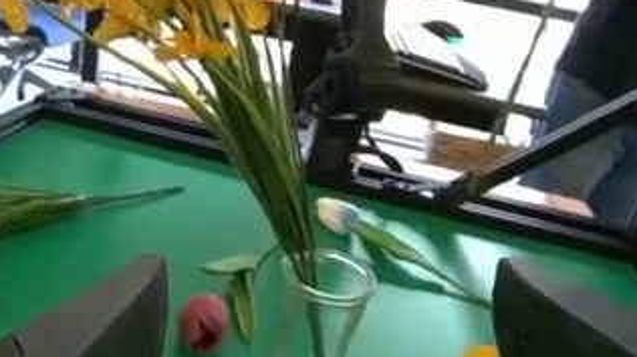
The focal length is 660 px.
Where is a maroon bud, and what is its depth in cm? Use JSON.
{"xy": [202, 319], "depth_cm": 45.3}
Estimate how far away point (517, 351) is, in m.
0.096
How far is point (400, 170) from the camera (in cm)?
80.3
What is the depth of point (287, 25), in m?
1.062
